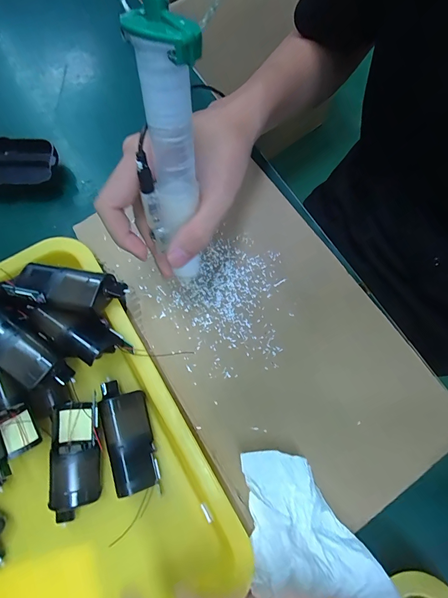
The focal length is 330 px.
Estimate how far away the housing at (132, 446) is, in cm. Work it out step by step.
Opposite edges: (115, 380), (139, 492)
True size ≈ 9.6 cm
Apparent size = √((139 - 115)² + (492 - 380)²) = 115 px
Distance from the camera = focal length · true size / apparent size = 330 · 9.6 / 115 = 27.5 cm
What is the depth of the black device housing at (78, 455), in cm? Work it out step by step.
Opposite edges: (74, 401), (70, 522)
True size ≈ 9.8 cm
Apparent size = √((74 - 70)² + (522 - 401)²) = 121 px
Distance from the camera = focal length · true size / apparent size = 330 · 9.8 / 121 = 26.7 cm
